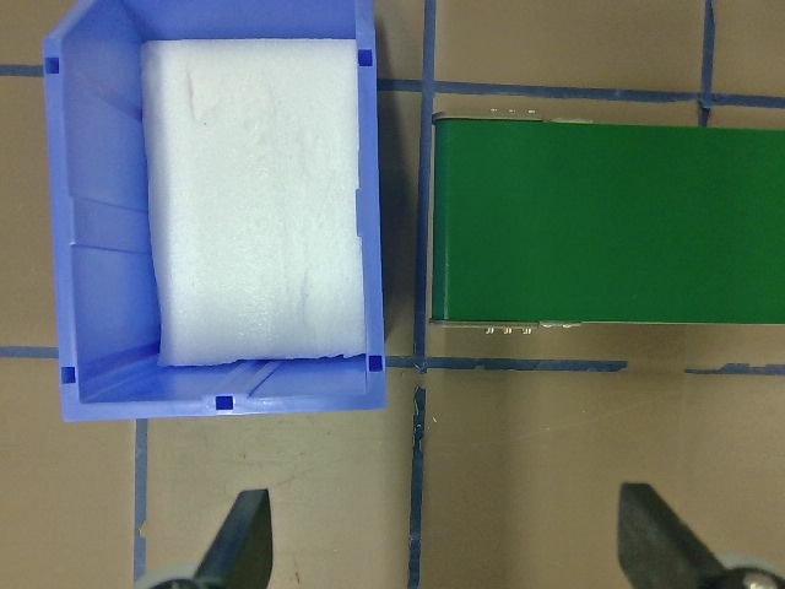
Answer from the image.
**Question:** How far forward, along the gripper's axis, is the blue plastic bin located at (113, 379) from the tips of the jaws?
**Answer:** 23.1 cm

**Question:** Gripper needs to go left or right to reach the blue plastic bin?
**Answer:** Left

